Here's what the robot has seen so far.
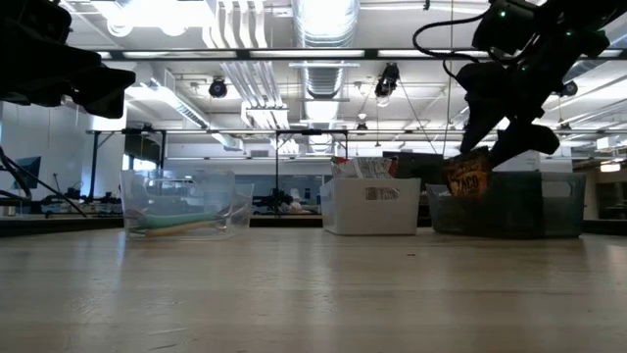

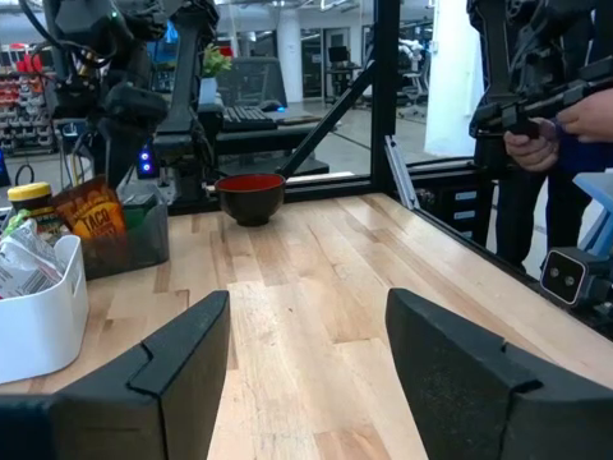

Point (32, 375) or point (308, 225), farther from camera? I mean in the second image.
Point (308, 225)
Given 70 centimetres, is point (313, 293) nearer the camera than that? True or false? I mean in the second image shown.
True
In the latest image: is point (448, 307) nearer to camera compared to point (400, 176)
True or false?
True
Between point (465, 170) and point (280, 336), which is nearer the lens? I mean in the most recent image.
Point (280, 336)
